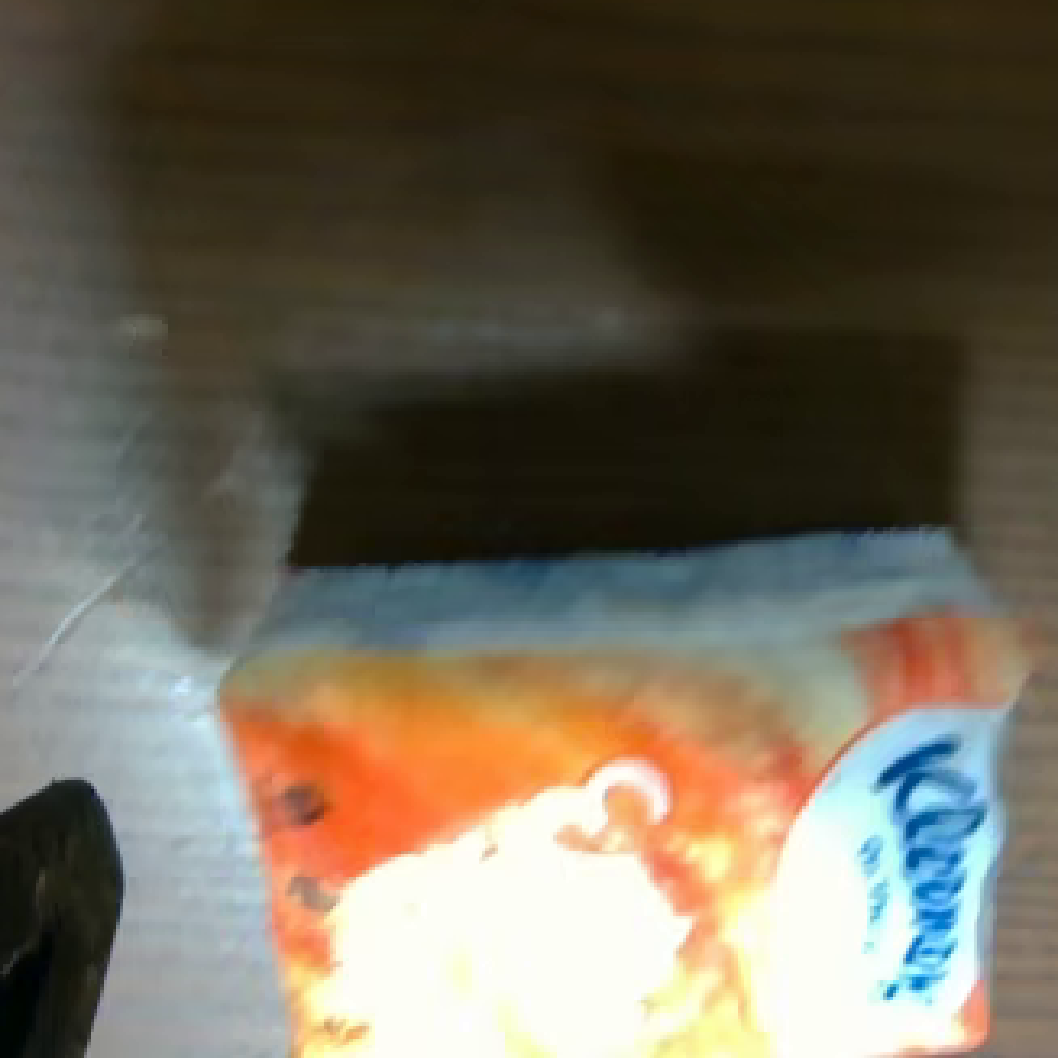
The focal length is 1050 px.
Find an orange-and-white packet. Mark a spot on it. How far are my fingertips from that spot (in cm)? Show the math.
Where the fingertips would meet: pixel (622, 856), depth ~ 9.5 cm
Orange-and-white packet: pixel (622, 768), depth ~ 9.4 cm
Ahead = object depth - fingertip depth = 9.4 - 9.5 = -0.1 cm
Right of the fingertips ~ 0.0 cm
Down from the fingertips ~ -0.8 cm
Distance = sqrt(ahead**2 + right**2 + down**2) = sqrt((-0.1)**2 + 0.0**2 + (-0.8)**2) = 0.8 cm
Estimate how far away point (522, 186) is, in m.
0.10
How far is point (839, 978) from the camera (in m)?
0.10
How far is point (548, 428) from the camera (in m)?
0.11
